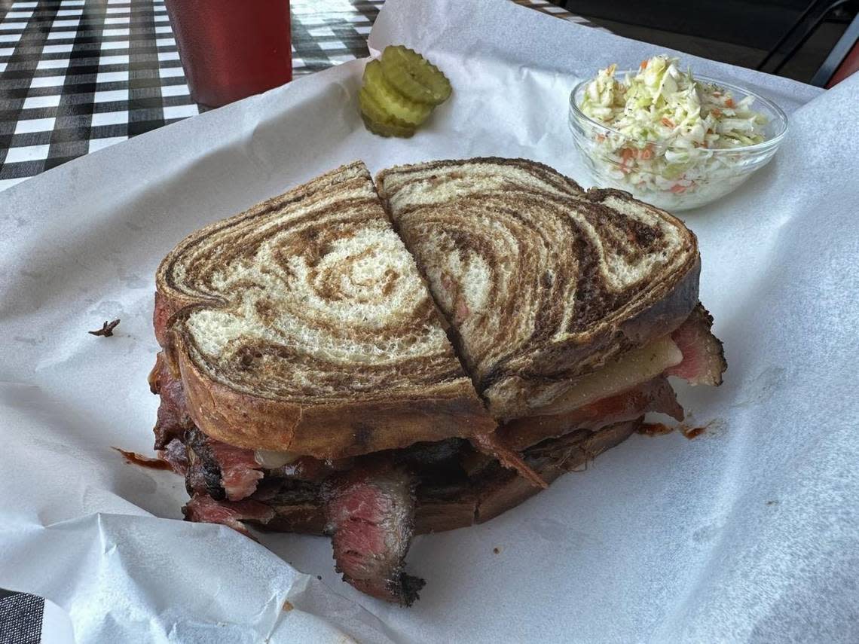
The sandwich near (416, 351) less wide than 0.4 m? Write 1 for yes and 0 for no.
1
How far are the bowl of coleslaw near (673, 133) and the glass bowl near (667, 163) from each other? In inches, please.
0.5 in
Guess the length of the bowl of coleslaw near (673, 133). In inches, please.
3.3 in
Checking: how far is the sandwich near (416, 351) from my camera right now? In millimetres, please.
265 mm
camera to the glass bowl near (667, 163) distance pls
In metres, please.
0.356 m
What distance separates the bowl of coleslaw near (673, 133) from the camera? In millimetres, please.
351 mm
